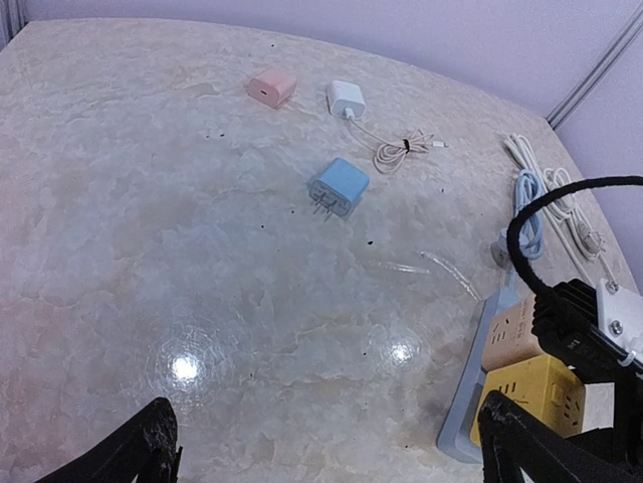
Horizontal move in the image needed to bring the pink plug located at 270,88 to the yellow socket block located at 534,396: right.
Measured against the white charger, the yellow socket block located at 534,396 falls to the right in the image.
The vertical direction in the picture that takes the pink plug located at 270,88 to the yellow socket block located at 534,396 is down.
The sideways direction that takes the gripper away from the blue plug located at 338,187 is left.
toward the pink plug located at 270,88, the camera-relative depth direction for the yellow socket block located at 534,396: farther
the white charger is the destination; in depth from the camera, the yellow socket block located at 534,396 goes farther
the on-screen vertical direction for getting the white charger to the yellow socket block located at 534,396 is down
